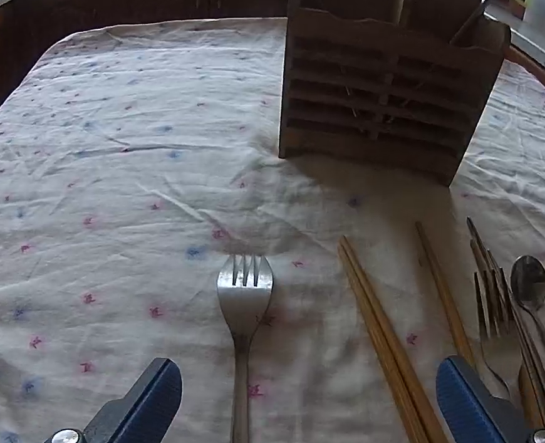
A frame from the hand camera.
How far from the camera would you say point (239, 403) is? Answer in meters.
0.158 meters
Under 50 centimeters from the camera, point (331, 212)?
yes
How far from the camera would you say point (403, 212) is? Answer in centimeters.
25.5 centimeters
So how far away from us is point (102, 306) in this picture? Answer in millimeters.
189 millimeters
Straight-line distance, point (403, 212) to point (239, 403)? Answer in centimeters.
16.7 centimeters
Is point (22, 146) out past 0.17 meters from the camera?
yes
